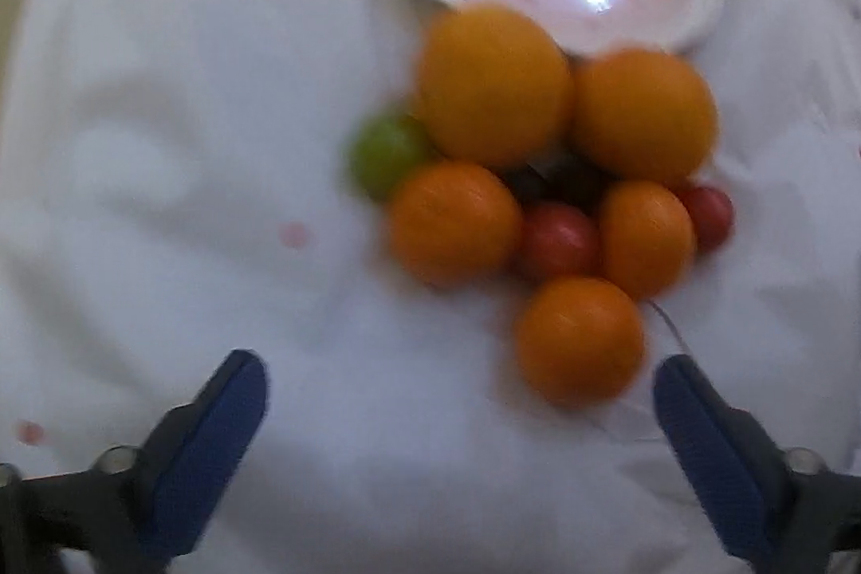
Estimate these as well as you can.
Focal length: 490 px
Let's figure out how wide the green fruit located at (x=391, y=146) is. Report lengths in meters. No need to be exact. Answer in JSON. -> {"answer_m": 0.03}
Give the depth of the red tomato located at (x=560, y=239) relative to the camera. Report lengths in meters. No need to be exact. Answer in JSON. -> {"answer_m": 0.16}
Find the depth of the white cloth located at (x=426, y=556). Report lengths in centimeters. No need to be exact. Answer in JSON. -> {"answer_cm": 13}
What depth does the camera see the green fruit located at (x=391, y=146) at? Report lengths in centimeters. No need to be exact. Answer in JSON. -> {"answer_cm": 17}
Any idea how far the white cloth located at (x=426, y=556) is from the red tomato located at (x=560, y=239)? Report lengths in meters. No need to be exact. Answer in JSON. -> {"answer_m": 0.11}
